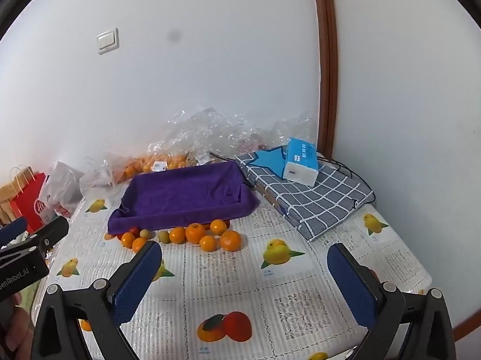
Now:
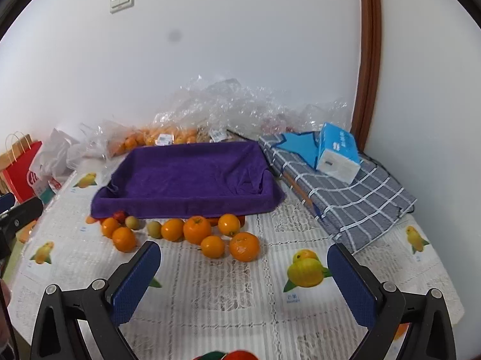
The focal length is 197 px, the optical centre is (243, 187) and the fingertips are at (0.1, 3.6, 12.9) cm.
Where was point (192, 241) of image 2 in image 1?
[193, 242]
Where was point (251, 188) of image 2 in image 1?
[232, 198]
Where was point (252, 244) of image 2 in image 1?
[236, 238]
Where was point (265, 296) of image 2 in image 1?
[248, 273]
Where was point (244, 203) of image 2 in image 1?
[228, 210]
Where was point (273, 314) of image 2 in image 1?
[255, 284]
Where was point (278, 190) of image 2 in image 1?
[253, 198]
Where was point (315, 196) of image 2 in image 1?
[281, 199]
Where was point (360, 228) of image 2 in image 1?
[318, 219]
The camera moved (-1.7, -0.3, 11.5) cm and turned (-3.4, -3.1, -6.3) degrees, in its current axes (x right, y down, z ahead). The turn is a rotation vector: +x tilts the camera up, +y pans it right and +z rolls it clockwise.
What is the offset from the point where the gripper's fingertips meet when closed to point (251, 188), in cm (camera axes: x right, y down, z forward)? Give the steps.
Same point in image 1: (232, 198)
Lens distortion: small
Without the rotation = (232, 198) rotated by (3.4, 3.1, 6.3) degrees = (242, 186)
Disparity in x = 242 - 251 = -9 px, too small to triangulate
Depth: about 37.3 cm
Right of the camera = (x - centre x) * depth / focal length = (251 - 243) * 37.3 / 197 = 1.5 cm
Down from the camera = (y - centre y) * depth / focal length = (188 - 187) * 37.3 / 197 = 0.2 cm
From the fingertips = (right, down, depth) - fingertips = (1.5, 0.2, 37.3) - (0.1, 3.6, 12.9) = (1.4, -3.4, 24.4) cm
Between the fingers? no
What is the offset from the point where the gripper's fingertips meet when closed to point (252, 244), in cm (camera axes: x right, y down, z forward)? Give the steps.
Same point in image 1: (236, 238)
Lens distortion: small
Without the rotation = (236, 238) rotated by (3.4, 3.1, 6.3) degrees = (242, 225)
Disparity in y = 225 - 244 = -19 px
Pixels from centre = 225 - 187 = 38 px
Depth = (focal length * move down - pixels from centre * move ahead) / disparity = (197 * (-0.3) - 38 * 11.5) / (-19) = (-59.1 - 437) / (-19) = -496.1 / (-19) = 26.1 cm
Right of the camera: about 1.2 cm
Down from the camera: about 7.9 cm
From the fingertips = (right, down, depth) - fingertips = (1.2, 7.9, 26.1) - (0.1, 3.6, 12.9) = (1.1, 4.3, 13.2) cm
Between the fingers? no
